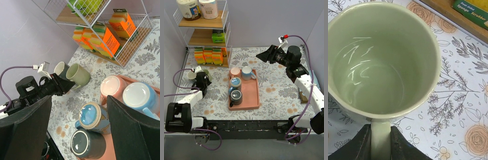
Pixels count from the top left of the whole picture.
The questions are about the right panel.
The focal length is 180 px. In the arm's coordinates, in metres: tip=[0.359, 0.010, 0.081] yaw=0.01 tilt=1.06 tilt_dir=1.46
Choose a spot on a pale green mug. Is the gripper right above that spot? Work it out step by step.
Pale green mug: at (378, 60)
Spot straight below the gripper: (381, 130)
Error right in the picture ≈ 0.001 m
Error up in the picture ≈ 0.069 m
Picture right, in the arm's axes = (cos(yaw), sin(yaw)) = (cos(0.01), sin(0.01)) = (1.000, 0.010)
Picture up, in the arm's axes = (-sin(yaw), cos(yaw)) = (-0.010, 1.000)
Move = error right × picture right + error up × picture up = 0.001 × (1.000, 0.010) + 0.069 × (-0.010, 1.000) = (0.000, 0.069) m
Goal = tip + move = (0.359, 0.010) + (0.000, 0.069) = (0.359, 0.079) m
Distance to move = √(0.000² + 0.069²) = 0.069 m
Lined up (within 0.02 m)? 0.069 ≥ 0.02, so no
